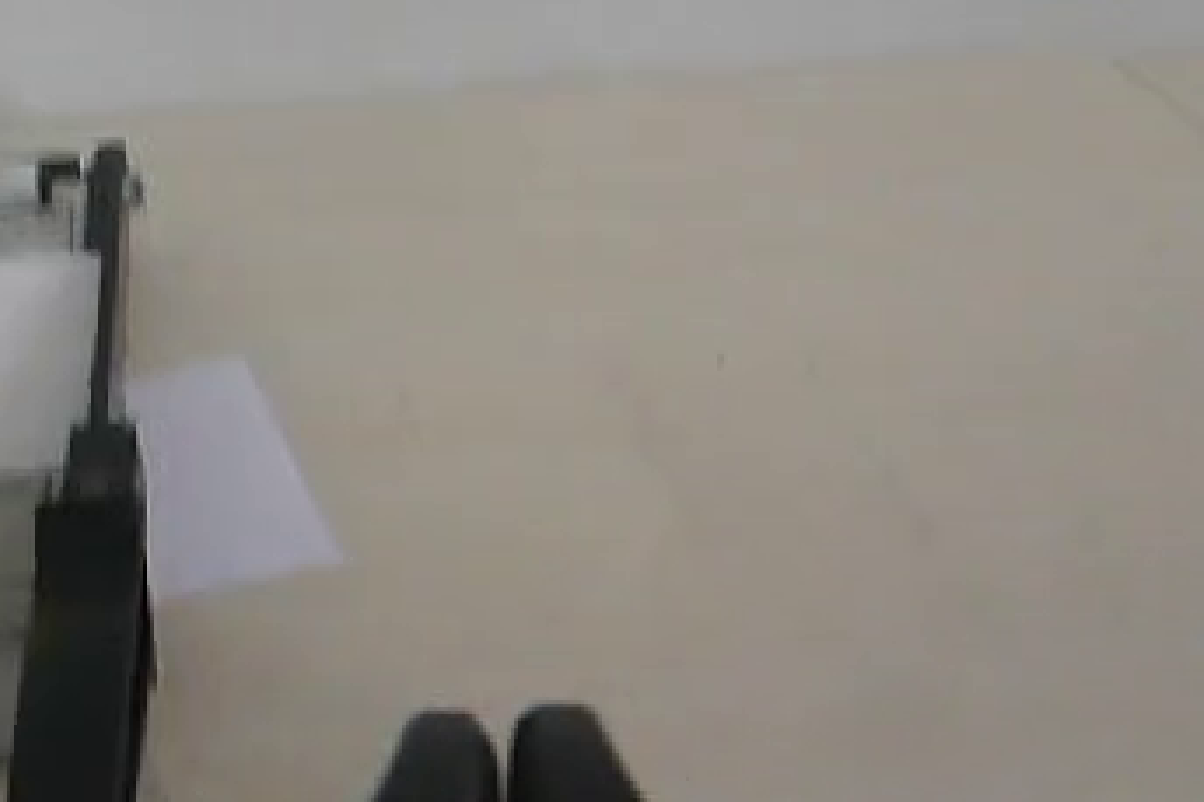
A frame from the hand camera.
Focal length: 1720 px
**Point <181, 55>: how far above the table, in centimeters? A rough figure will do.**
about 2 cm

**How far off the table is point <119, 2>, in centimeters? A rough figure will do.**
about 4 cm

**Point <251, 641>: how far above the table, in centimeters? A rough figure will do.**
about 0 cm

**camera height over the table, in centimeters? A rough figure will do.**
about 27 cm

